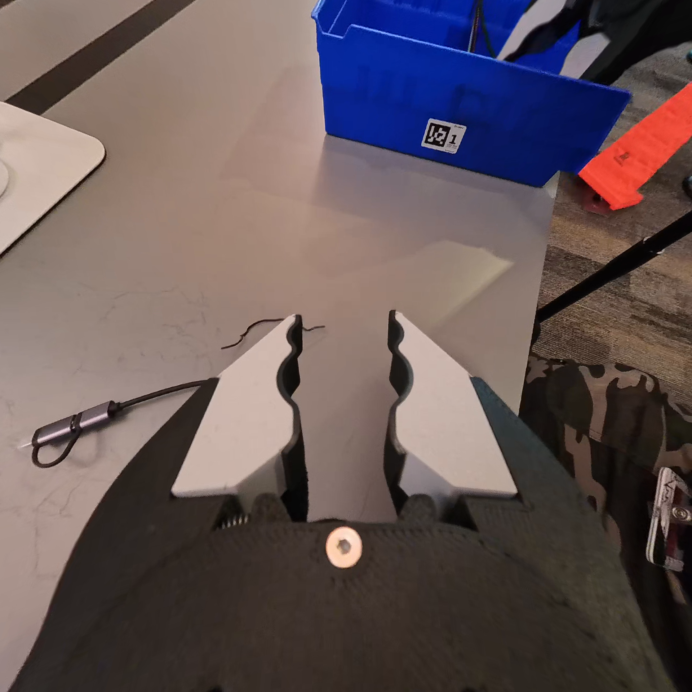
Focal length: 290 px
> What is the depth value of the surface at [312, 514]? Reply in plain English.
The image puts the surface at [312, 514] at a depth of 206 mm.
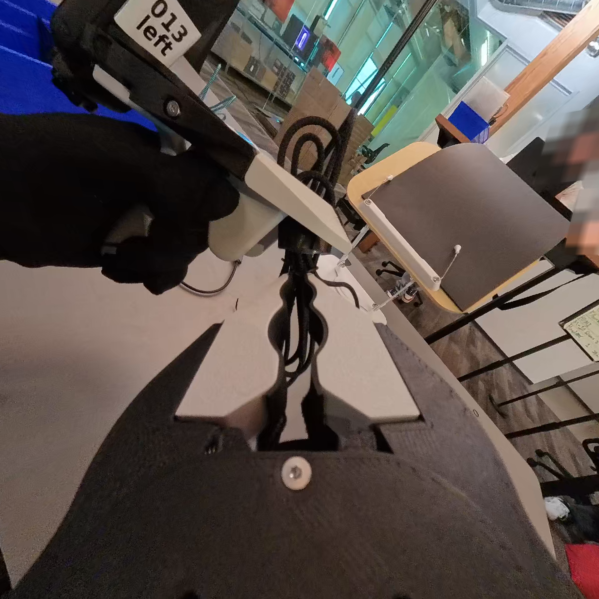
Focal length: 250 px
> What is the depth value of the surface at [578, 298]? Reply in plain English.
The image puts the surface at [578, 298] at a depth of 3184 mm.
